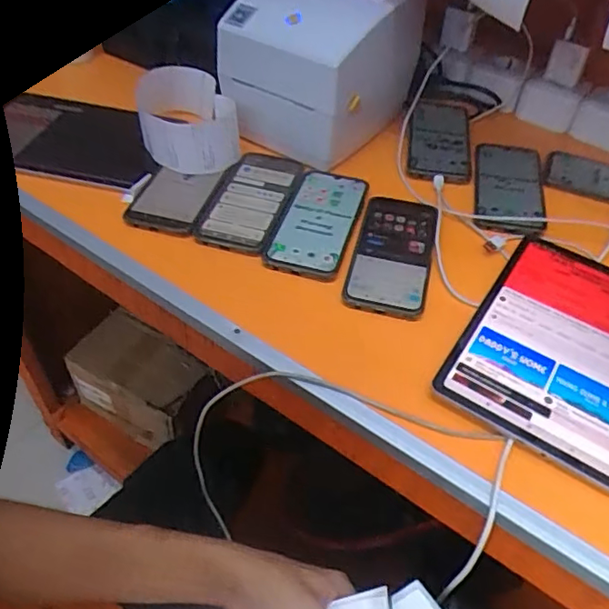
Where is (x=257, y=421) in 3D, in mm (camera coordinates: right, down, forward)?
(-72, 180, 871)

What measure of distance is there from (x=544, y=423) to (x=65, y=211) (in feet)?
1.69

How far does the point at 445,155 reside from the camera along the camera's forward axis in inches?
29.09

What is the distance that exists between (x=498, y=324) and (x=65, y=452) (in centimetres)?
108.6

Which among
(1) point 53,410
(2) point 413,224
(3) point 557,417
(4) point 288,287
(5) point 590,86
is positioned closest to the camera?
(3) point 557,417

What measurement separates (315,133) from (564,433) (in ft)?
1.40

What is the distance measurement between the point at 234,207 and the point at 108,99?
0.832ft

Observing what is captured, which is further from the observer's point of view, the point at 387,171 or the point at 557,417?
the point at 387,171

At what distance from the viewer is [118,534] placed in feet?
1.51

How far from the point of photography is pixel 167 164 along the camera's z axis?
2.178 feet

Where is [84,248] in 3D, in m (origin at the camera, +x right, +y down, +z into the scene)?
(-0.226, -0.057, 0.581)

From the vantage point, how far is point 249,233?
60.4 cm

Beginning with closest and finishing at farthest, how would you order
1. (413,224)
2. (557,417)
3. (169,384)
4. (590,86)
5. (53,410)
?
(557,417) < (413,224) < (590,86) < (169,384) < (53,410)

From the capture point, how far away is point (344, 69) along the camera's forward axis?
707mm

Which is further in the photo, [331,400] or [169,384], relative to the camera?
[169,384]

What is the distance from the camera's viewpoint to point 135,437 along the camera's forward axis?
3.859ft

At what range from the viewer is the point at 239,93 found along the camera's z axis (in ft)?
2.27

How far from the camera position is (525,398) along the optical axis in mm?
474

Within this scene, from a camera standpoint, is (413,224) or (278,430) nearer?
(413,224)

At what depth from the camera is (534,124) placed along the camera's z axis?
787 millimetres

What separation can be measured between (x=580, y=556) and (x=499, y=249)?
0.32 metres

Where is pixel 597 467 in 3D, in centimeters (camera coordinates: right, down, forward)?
(22.6, 12.6, 43.5)

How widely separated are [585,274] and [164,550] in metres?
0.48
